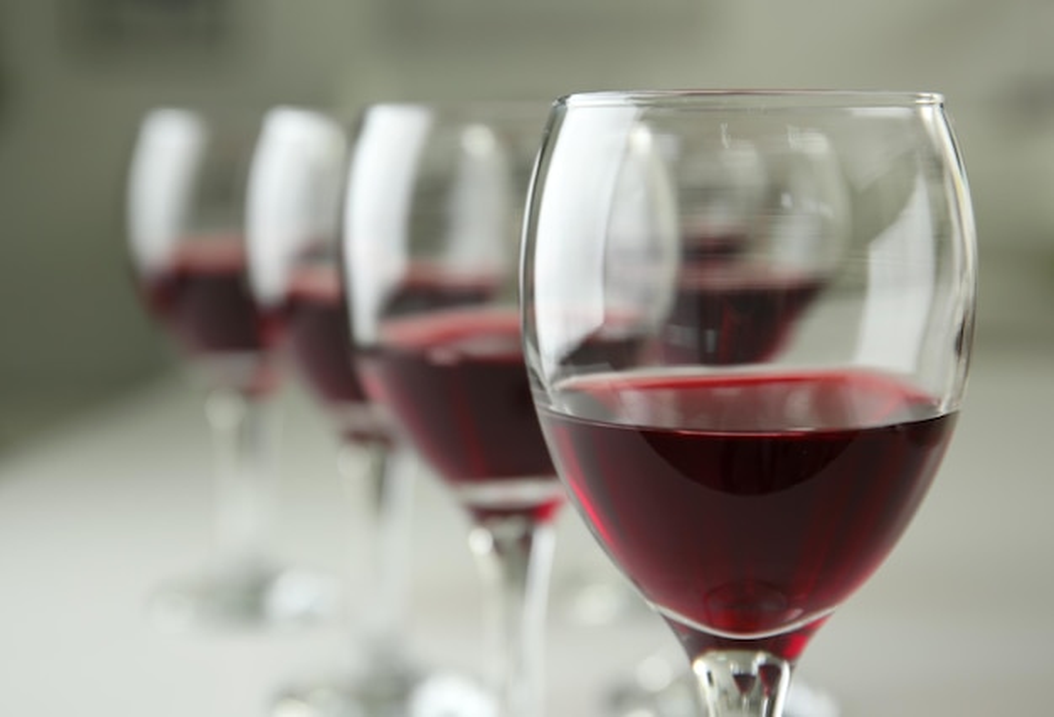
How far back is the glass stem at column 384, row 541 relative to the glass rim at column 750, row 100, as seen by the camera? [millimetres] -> 257
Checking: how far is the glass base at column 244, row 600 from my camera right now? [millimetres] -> 772
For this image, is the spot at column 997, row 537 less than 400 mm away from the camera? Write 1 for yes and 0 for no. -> 0
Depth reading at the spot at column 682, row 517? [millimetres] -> 499
